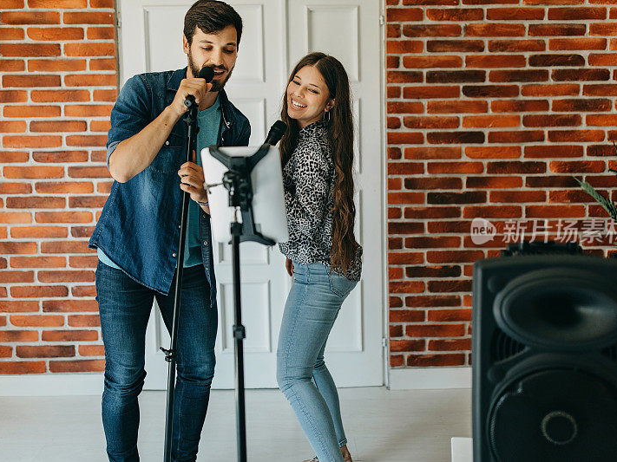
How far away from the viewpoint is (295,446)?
2.34m

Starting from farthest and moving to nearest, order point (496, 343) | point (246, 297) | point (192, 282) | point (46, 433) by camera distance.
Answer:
point (246, 297)
point (46, 433)
point (192, 282)
point (496, 343)

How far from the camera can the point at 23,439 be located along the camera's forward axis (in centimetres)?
242

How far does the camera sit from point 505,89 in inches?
108

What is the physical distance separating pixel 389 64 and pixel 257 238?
1763 millimetres

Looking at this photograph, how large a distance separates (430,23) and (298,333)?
1742 millimetres

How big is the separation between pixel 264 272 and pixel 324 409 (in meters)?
1.20

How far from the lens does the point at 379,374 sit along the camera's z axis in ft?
9.67

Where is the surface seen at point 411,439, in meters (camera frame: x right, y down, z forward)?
(0.44, 0.89, 2.37)

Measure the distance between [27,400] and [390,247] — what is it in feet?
6.50

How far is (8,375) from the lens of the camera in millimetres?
2888

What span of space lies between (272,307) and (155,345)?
24.8 inches

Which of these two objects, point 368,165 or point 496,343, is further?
point 368,165

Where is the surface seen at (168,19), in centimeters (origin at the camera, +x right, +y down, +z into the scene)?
(-69, -104, 276)

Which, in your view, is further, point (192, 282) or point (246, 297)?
point (246, 297)

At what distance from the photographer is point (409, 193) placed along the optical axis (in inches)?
110

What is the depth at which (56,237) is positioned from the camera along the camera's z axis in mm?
2820

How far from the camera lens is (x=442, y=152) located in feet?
9.12

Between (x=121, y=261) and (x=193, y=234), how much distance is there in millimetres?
246

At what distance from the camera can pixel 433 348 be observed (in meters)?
2.88

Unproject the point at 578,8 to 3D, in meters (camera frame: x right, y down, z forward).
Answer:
(1.32, -1.09, 2.71)

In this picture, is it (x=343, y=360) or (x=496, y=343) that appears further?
(x=343, y=360)

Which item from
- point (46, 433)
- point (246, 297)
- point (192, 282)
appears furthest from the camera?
point (246, 297)
